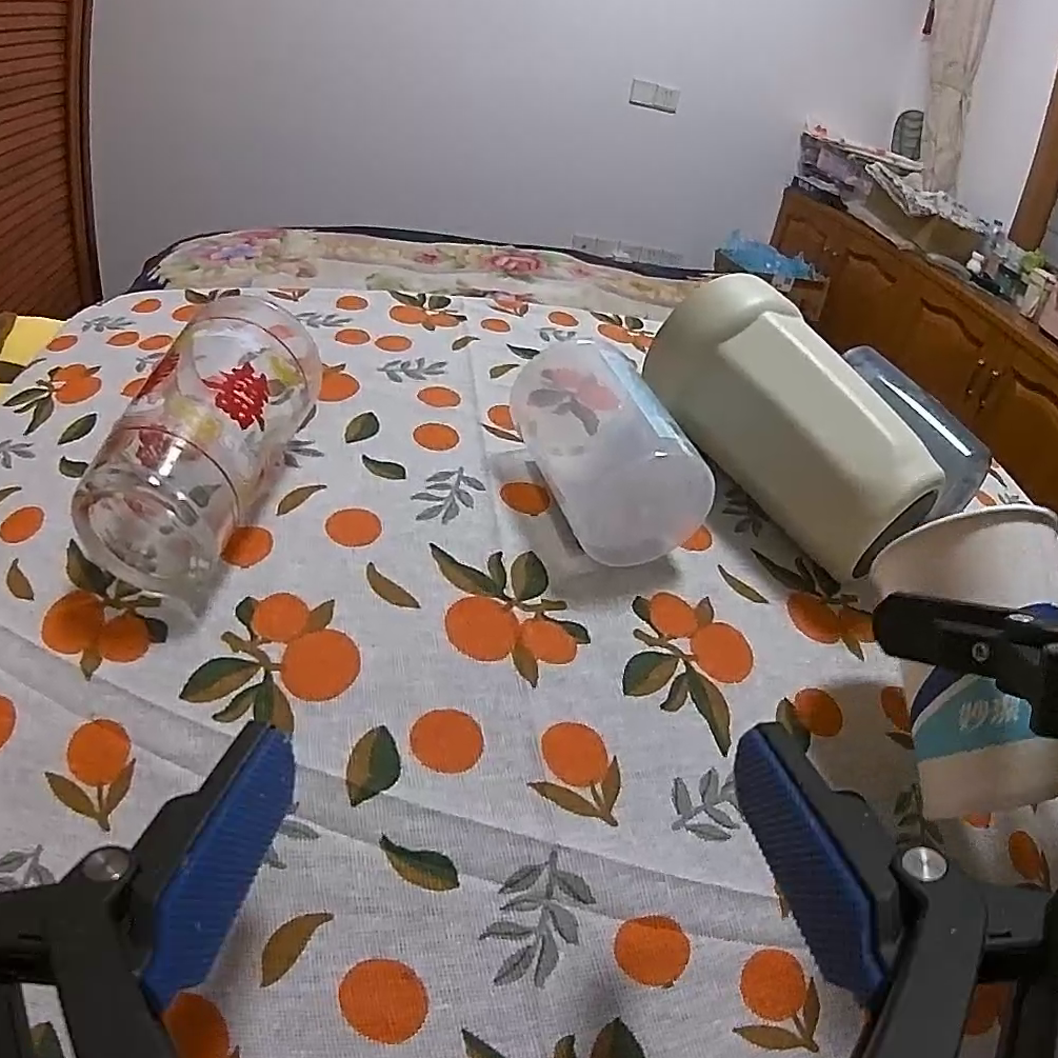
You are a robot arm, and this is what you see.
Width of the frosted plastic cup at (x=614, y=468) please.
a) 0.052m b) 0.028m c) 0.177m d) 0.096m
a
How long does the frosted plastic cup at (x=614, y=468) measure from end to end?
a) 0.094m b) 0.052m c) 0.029m d) 0.170m
a
Which has the larger distance to the camera, the cluttered wooden sideboard or the frosted plastic cup at (x=614, y=468)?
a) the frosted plastic cup b) the cluttered wooden sideboard
b
What's the depth to the cream cup at (x=787, y=426)?
a) 0.504m b) 0.241m
b
i need the depth for the table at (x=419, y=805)
a) 0.161m b) 0.107m c) 0.072m d) 0.240m
a
